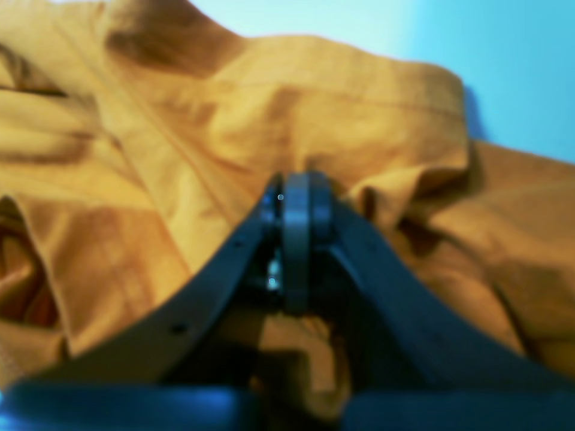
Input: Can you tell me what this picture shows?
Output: It's a close view of crumpled orange-yellow fabric on a light blue surface, with a blurry dark gripper-like shape in front of it.
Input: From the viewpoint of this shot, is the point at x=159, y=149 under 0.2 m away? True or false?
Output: true
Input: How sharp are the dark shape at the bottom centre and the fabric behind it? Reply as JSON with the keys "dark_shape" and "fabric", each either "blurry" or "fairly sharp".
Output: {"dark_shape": "blurry", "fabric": "fairly sharp"}
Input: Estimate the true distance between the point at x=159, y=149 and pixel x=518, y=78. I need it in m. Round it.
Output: 0.13 m
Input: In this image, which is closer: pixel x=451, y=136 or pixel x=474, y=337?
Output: pixel x=474, y=337
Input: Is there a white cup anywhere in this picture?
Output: No, there isn't one.
